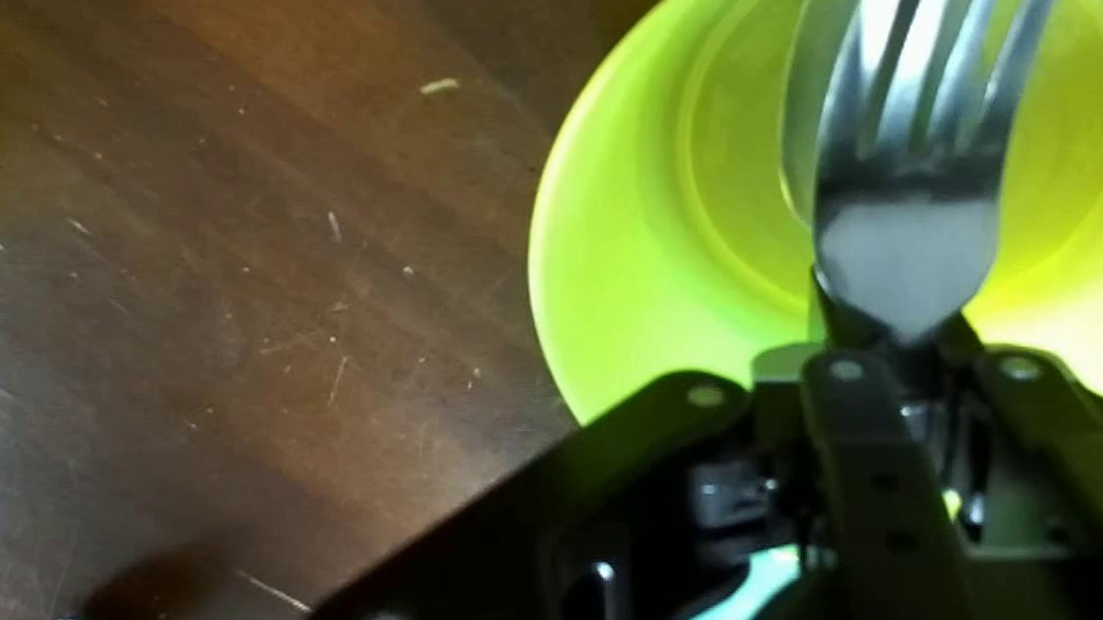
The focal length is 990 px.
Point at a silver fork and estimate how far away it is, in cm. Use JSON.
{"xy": [911, 130], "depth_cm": 15.2}
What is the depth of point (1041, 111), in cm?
17.6
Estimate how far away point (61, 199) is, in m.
0.197
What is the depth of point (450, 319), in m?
0.209
